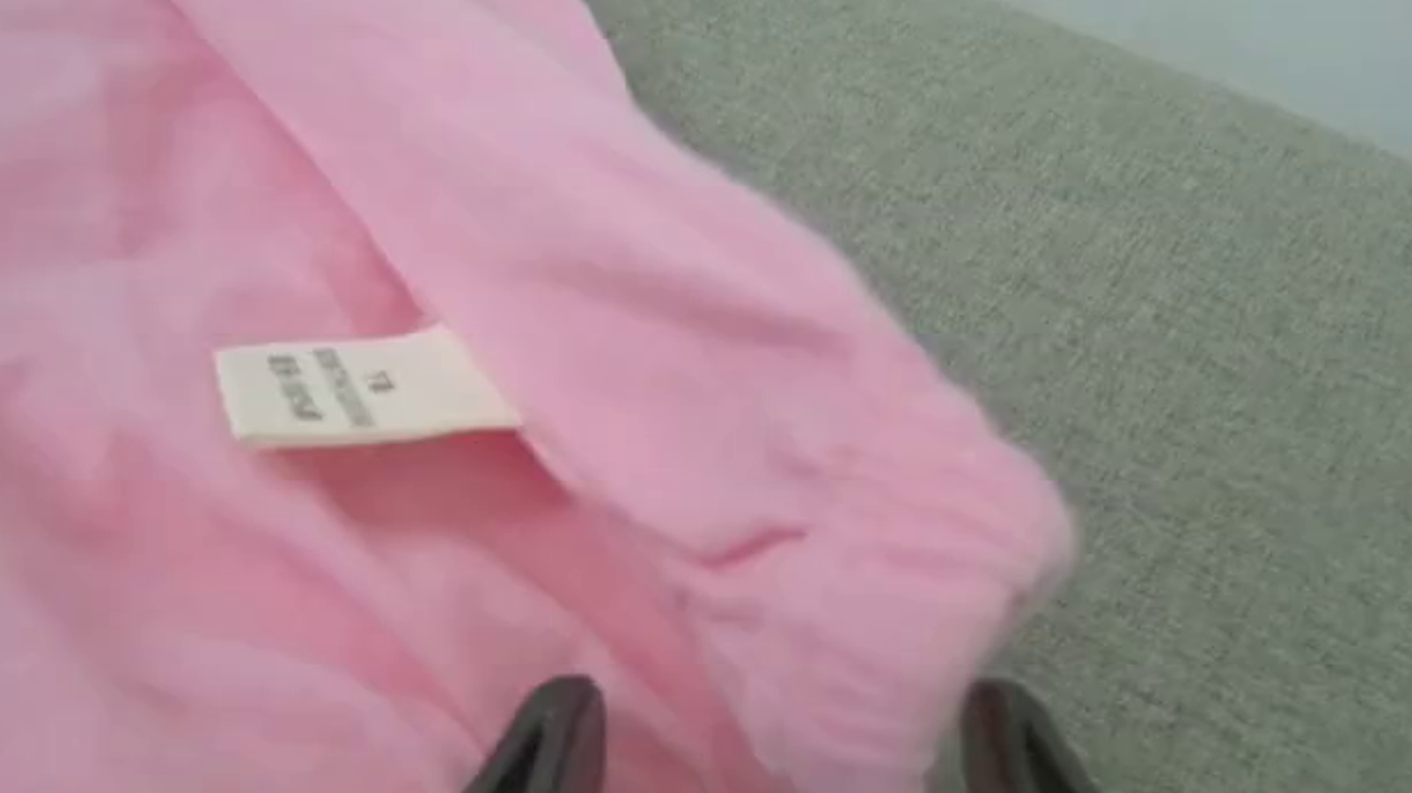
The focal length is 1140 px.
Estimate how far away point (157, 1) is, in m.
0.191
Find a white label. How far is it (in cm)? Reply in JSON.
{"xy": [366, 391], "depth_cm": 13.6}
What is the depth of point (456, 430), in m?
0.135
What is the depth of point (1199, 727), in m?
0.144
